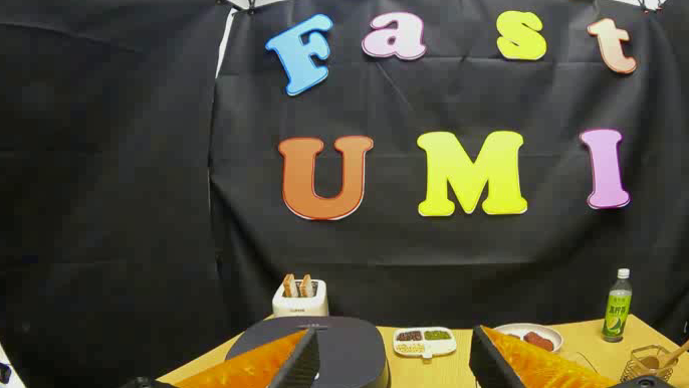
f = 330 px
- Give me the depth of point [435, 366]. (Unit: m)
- 0.592 meters
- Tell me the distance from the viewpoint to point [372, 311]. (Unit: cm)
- 97.1 centimeters
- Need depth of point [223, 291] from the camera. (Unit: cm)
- 106.8 centimeters
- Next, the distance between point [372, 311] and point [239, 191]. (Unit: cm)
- 62.6 centimeters
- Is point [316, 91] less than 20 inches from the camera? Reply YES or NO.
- NO
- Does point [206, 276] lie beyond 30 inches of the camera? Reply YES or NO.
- YES
